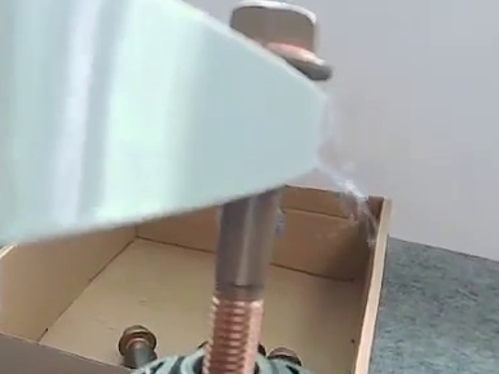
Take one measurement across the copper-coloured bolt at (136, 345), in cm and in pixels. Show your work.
Actual span ≈ 2.0 cm
Edges: (121, 354), (155, 336)
Apparent span = √((155 − 121)² + (354 − 336)²) = 38 px
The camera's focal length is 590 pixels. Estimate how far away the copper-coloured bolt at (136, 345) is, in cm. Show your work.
Depth = focal length × actual span ÷ apparent span = 590 × 2.0 ÷ 38 = 31.1 cm
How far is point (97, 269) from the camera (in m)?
0.390
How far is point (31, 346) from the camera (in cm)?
24.7
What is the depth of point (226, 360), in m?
0.107
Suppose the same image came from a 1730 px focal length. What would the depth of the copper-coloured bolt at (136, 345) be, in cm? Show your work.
Depth = focal length × actual span ÷ apparent span = 1730 × 2.0 ÷ 38 = 91.1 cm
